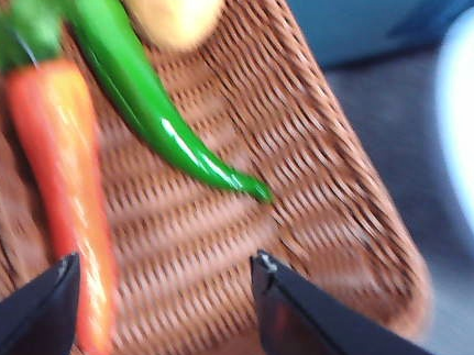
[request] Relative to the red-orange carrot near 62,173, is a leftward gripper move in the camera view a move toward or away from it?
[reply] toward
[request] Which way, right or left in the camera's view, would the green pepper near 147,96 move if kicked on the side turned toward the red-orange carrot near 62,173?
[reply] right
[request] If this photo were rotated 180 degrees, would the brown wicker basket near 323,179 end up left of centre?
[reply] yes
